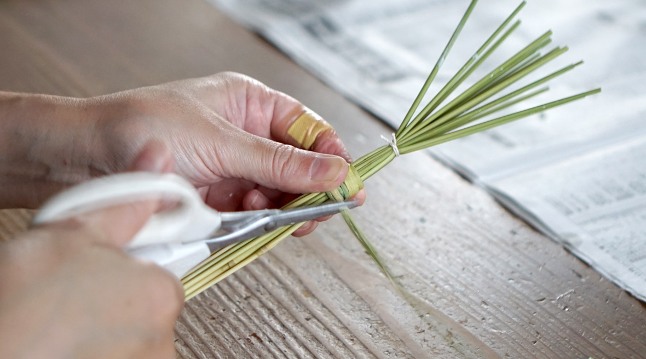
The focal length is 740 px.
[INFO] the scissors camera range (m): 0.34
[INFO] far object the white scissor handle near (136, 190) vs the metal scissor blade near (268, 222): metal scissor blade
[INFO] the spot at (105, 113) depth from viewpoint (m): 0.41
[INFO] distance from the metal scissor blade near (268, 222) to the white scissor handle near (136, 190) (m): 0.09
